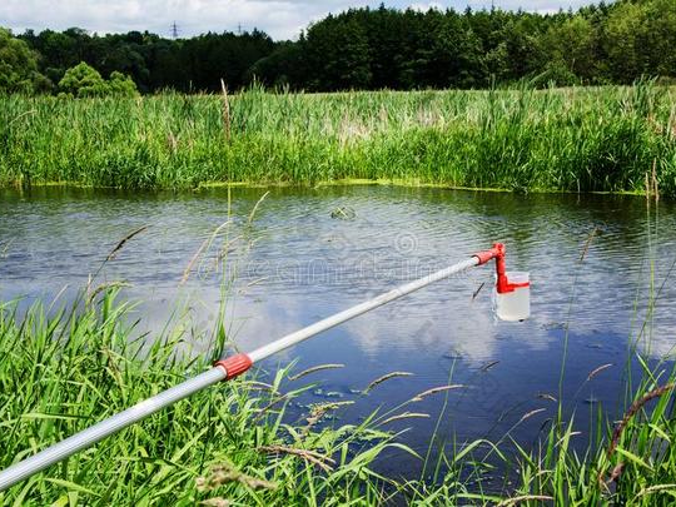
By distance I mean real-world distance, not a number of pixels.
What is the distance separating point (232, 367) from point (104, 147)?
10.9m

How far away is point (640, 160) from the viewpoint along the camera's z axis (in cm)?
1022

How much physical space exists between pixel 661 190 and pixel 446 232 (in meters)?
3.42

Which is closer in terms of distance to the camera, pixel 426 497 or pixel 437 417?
pixel 426 497

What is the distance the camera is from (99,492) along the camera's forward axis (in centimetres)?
231

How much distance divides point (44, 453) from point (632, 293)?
188 inches

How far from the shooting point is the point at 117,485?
235 centimetres

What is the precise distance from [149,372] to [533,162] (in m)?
8.59

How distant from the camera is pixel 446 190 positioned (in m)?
11.2

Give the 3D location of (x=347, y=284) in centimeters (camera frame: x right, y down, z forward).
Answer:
(7, 22, 597)

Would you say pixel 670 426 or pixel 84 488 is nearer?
pixel 84 488

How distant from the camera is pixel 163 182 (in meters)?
11.7

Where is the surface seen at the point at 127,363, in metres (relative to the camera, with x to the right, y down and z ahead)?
(-0.75, 0.39, 2.99)

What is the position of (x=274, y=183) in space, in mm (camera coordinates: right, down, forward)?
(-907, -1007, 12107)

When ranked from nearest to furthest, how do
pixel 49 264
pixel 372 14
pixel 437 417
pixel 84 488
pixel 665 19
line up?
pixel 84 488, pixel 437 417, pixel 49 264, pixel 665 19, pixel 372 14

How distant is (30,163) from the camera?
1250 cm

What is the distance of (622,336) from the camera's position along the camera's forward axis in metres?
4.73

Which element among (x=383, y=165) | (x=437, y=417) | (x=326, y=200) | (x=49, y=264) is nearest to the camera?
(x=437, y=417)

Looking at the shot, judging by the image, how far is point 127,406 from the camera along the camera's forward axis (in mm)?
2748

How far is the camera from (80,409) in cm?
275

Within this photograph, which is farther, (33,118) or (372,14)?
(372,14)

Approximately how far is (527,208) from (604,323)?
15.1 feet

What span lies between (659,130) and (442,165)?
289 cm
